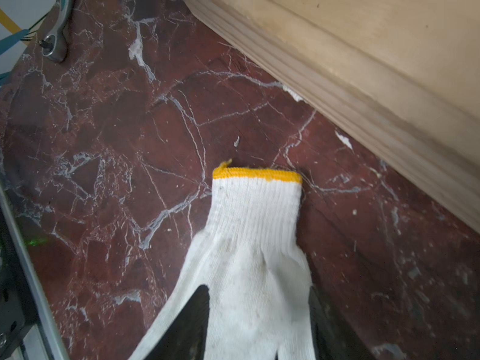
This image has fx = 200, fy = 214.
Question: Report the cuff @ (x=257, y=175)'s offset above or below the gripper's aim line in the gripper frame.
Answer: Go 0.02 m up.

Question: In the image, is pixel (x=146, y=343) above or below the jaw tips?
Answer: In the image, pixel (x=146, y=343) is below the jaw tips.

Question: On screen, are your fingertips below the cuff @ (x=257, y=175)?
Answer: Yes.

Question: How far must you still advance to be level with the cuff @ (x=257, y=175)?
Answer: 0.07 m from the fingertips.

